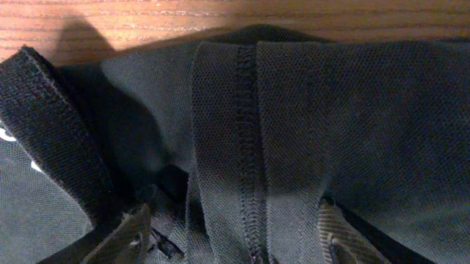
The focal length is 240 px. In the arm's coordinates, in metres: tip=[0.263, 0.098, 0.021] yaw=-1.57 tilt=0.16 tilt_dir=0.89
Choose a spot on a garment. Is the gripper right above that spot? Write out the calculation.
Garment: at (263, 118)
Spot straight below the gripper: (232, 218)
Gap right in the picture: about 0.011 m
Gap up in the picture: about 0.041 m
Picture right, in the arm's axes = (cos(yaw), sin(yaw)) = (cos(-1.57), sin(-1.57)) = (0.001, -1.000)
Picture up, in the arm's axes = (-sin(yaw), cos(yaw)) = (1.000, 0.001)
Move = gap right * picture right + gap up * picture up = 0.011 * (0.001, -1.000) + 0.041 * (1.000, 0.001) = (0.041, -0.011) m
Goal = tip + move = (0.263, 0.098) + (0.041, -0.011) = (0.304, 0.087) m
Length of the move = sqrt(0.041^2 + (-0.011)^2) = 0.042 m
Lined up (within 0.02 m)? 0.042 >= 0.02, so no
